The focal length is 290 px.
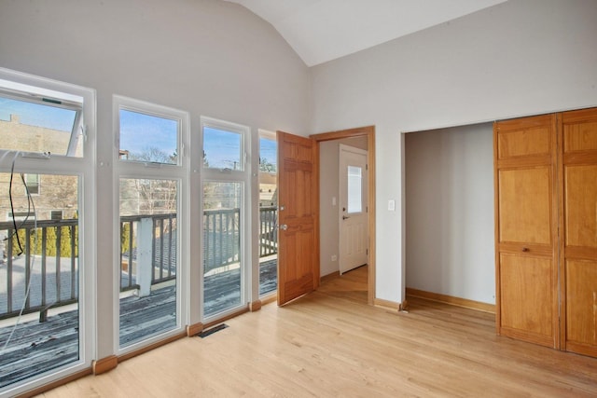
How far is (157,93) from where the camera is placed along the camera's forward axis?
2545mm

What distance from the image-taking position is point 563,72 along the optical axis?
8.17 feet

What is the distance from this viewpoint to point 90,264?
2.18 metres

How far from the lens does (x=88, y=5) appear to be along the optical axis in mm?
2133

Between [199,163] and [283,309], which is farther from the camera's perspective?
[283,309]

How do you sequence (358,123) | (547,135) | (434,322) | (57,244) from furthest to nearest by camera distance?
1. (358,123)
2. (434,322)
3. (547,135)
4. (57,244)

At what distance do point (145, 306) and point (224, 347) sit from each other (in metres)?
0.84

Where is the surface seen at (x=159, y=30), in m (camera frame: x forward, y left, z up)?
(2.55, 1.22, 1.48)

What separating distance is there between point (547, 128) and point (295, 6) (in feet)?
9.30

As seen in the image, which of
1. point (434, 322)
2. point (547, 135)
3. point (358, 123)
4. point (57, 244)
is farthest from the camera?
point (358, 123)

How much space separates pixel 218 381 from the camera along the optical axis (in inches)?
83.3

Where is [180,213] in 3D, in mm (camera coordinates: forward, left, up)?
(2770, 1125, -142)

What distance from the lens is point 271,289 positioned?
3908mm

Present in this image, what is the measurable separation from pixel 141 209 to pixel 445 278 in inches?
141

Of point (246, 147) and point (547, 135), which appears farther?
point (246, 147)

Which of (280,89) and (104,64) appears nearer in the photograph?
(104,64)

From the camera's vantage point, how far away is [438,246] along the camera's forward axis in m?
3.76

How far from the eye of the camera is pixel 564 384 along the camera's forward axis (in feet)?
6.82

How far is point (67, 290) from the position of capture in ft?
7.39

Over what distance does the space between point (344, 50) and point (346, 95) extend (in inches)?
22.1

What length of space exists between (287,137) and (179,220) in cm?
165

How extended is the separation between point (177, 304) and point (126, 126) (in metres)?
1.68

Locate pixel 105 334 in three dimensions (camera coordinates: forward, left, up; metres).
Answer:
(2.25, 1.49, -1.05)
